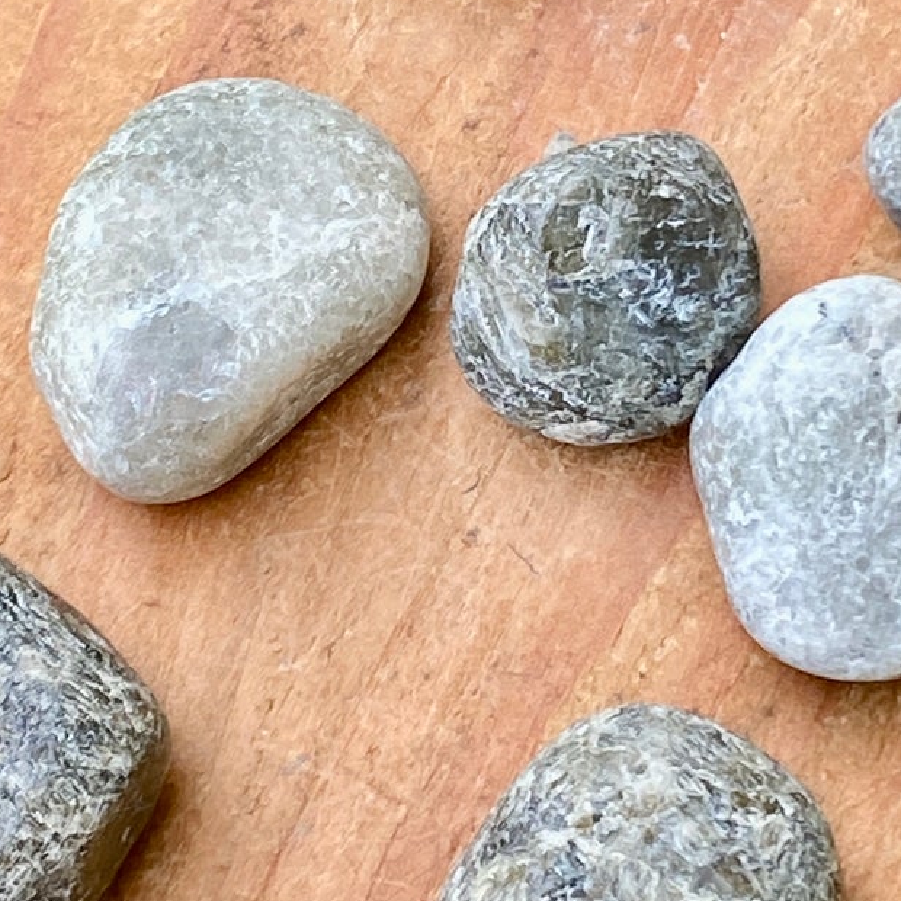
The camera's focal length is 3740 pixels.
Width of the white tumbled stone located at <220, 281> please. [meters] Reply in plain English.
From the image, the width of the white tumbled stone located at <220, 281> is estimated at 0.021 m.
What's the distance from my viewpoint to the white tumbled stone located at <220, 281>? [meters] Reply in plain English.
The z-distance from the camera to the white tumbled stone located at <220, 281> is 0.234 m.
